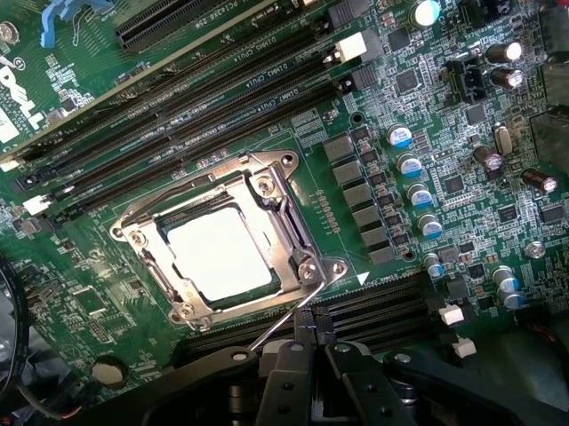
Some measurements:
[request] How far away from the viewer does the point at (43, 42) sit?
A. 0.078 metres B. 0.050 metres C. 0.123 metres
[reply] C
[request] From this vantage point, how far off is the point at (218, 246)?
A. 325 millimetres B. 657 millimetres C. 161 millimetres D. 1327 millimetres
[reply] C
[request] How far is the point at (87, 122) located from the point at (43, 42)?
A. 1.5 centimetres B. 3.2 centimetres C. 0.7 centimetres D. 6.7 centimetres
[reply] B
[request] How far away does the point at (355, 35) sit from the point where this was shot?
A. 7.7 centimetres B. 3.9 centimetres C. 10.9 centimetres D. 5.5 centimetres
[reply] C
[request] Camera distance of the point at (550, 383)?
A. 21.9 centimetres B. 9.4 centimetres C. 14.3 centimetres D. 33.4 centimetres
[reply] C
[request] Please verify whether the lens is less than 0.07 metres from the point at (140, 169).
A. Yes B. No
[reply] B
